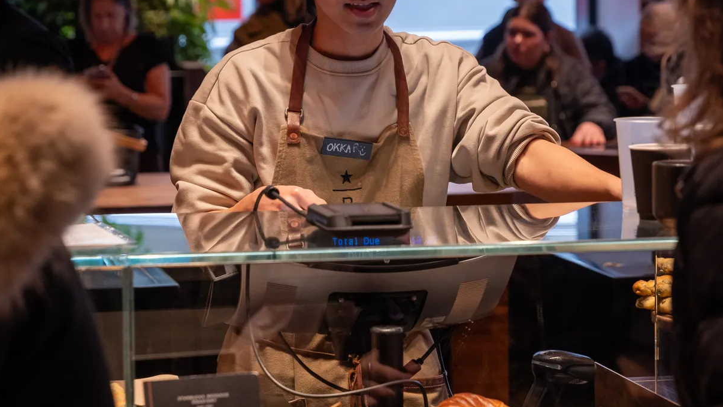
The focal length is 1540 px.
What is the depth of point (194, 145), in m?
2.245
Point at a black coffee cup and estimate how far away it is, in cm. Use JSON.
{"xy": [646, 170], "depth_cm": 186.4}
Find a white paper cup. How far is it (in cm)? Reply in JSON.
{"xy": [624, 144], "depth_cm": 205.8}
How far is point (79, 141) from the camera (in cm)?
123.8
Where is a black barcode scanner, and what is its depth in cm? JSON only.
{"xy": [559, 384], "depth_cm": 184.4}
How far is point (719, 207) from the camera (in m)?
1.480
